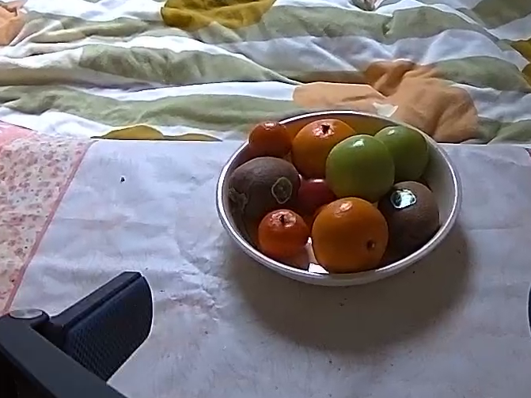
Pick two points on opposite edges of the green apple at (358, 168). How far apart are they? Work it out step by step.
Actual size ~ 5.4 cm
Endpoints: (325, 168), (393, 168)
Size in pixels = 393 - 325 = 68 px
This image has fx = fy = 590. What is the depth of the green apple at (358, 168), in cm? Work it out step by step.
Distance = focal length * actual size / size in pixels = 590 * 5.4 / 68 = 46.9 cm
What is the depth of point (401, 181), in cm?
51.0
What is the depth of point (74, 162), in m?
0.57
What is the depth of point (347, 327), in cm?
41.8
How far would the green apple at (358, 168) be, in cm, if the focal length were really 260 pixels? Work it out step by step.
Distance = focal length * actual size / size in pixels = 260 * 5.4 / 68 = 20.6 cm
